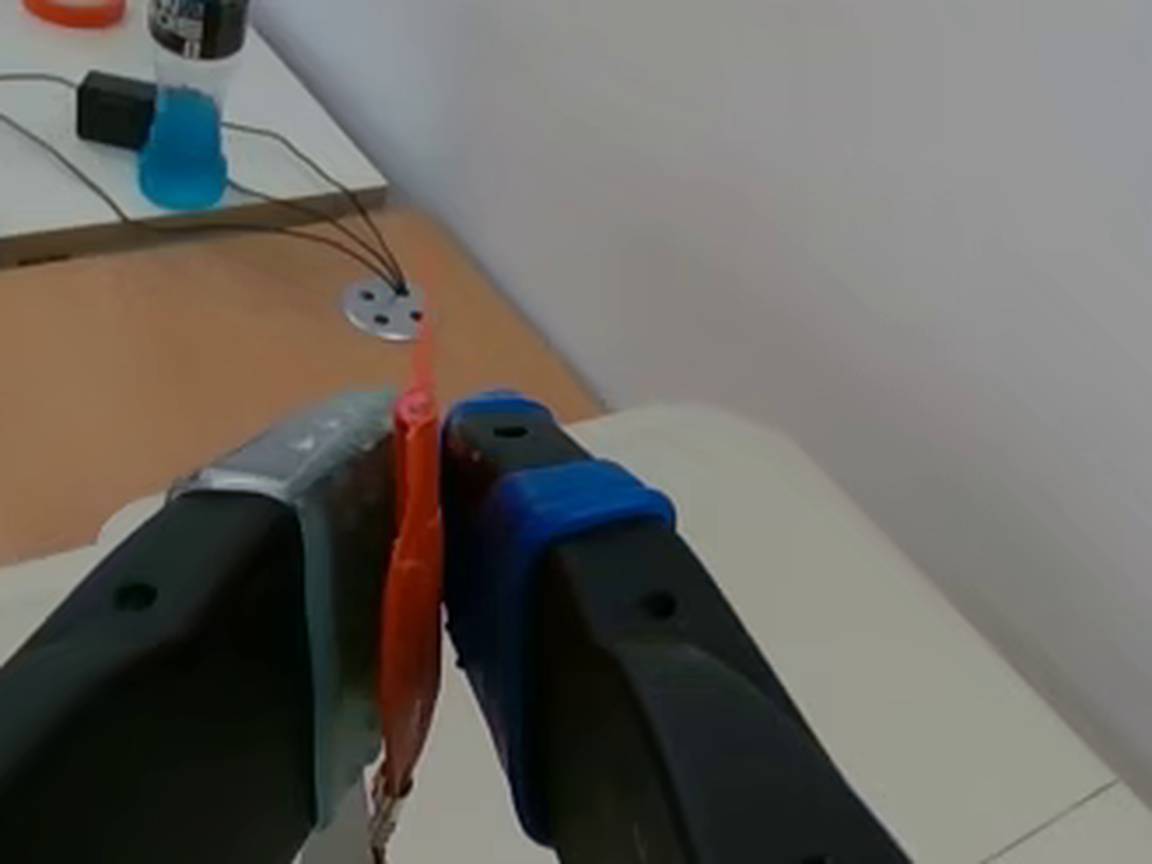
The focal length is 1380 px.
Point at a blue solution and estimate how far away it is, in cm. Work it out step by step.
Pixel: (180, 166)
Endpoints: (182, 89), (182, 208)
Size in pixels = 208 − 89 = 119 px
Physical size ≈ 9.3 cm
Distance from the camera = focal length × physical size ÷ size in pixels = 1380 × 9.3 ÷ 119 = 107.8 cm
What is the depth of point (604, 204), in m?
0.992
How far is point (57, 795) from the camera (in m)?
0.073
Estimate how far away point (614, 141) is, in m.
0.968
